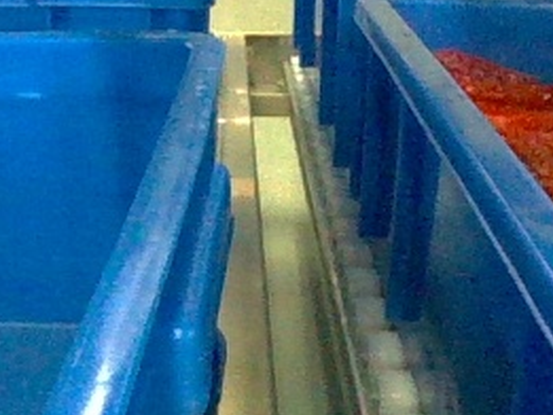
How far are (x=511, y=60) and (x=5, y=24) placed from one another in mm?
340

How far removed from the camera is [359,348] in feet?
1.531

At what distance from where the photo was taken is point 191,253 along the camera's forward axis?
24.6 centimetres

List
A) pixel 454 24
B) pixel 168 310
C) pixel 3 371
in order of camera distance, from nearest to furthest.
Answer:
pixel 168 310
pixel 3 371
pixel 454 24

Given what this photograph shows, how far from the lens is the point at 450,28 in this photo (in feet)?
1.868

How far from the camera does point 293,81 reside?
2.907 feet

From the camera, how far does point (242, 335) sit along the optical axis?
48.9 centimetres

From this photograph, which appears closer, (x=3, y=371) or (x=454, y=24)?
(x=3, y=371)

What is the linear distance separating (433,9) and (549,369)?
35.5 cm

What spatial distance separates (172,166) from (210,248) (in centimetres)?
3.0

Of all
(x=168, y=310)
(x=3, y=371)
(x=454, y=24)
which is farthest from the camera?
(x=454, y=24)

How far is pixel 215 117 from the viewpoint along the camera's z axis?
34.7 centimetres

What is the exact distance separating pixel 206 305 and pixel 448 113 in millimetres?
153

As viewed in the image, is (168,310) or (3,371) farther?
(3,371)

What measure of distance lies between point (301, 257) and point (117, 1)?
215 millimetres

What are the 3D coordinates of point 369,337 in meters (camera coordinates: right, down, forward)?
(0.049, 0.069, 0.459)

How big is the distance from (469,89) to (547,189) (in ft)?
0.341

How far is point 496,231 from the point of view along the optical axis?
0.872ft

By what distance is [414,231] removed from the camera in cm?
43.6

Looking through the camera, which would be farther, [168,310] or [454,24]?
[454,24]

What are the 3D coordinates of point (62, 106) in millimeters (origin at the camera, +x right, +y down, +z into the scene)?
(-103, -48, 400)

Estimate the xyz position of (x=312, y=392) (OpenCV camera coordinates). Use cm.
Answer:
(2.0, 10.7, 50.1)

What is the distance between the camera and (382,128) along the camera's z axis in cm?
52.8
